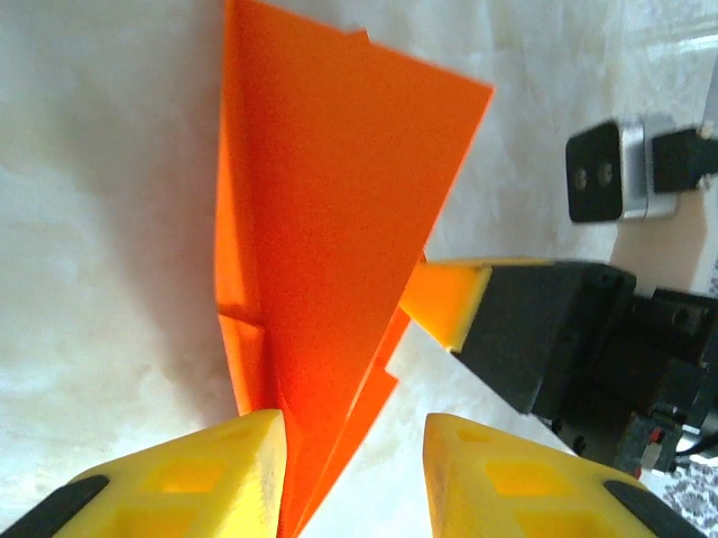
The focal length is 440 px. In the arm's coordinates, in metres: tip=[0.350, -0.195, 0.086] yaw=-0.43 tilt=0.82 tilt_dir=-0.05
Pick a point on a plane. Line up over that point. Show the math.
Plane: pixel (325, 224)
Spot straight below the gripper: (199, 349)
Gap right in the image ≈ 0.022 m
Gap up in the image ≈ 0.042 m
Image right, in the arm's axes = (cos(yaw), sin(yaw)) = (cos(-0.43), sin(-0.43)) = (0.909, -0.417)
Image up, in the arm's axes = (-sin(yaw), cos(yaw)) = (0.417, 0.909)
Move = gap right × image right + gap up × image up = 0.022 × (0.909, -0.417) + 0.042 × (0.417, 0.909) = (0.038, 0.029) m
New position = tip + move = (0.350, -0.195) + (0.038, 0.029) = (0.388, -0.166) m
Distance to move = √(0.038² + 0.029²) = 0.048 m
Lined up already (within 0.02 m)? 0.048 ≥ 0.02, so no
